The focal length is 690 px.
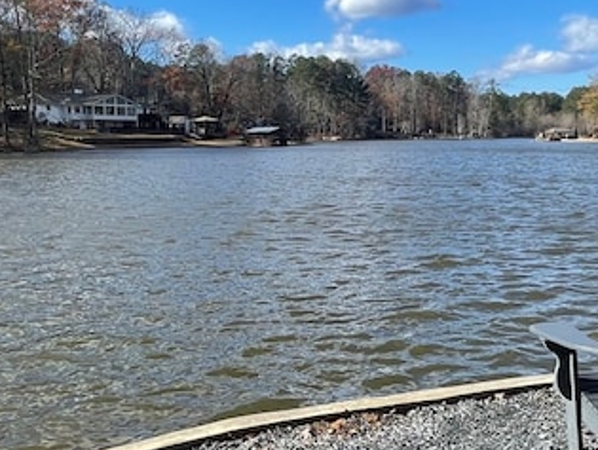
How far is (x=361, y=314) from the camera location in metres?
8.30

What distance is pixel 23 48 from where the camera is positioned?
6782 cm

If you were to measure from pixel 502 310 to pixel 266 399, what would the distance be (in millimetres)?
3925

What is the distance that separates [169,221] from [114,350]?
1047 cm

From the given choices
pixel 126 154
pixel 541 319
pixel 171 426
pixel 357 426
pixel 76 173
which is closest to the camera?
pixel 357 426

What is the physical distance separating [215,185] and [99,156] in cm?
2942

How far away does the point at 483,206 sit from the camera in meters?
20.9

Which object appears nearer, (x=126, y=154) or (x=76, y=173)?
(x=76, y=173)

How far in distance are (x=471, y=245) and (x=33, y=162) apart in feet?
126

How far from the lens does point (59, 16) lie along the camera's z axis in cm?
7035

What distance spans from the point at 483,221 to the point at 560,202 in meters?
6.02

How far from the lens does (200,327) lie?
307 inches

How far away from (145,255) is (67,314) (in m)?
4.13

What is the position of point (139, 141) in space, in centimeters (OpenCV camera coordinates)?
(-1789, -942, 7759)

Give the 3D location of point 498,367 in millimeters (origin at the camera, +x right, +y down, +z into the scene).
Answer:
(1830, 1302, 6366)

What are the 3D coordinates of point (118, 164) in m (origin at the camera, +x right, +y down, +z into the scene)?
(-11.66, -3.95, 44.76)

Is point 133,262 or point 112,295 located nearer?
point 112,295

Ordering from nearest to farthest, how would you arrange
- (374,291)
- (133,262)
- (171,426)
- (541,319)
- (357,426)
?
(357,426) < (171,426) < (541,319) < (374,291) < (133,262)

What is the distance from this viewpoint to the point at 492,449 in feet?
12.4

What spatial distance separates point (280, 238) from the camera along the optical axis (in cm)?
1464

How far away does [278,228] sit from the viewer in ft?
53.0

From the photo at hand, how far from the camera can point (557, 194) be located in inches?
972
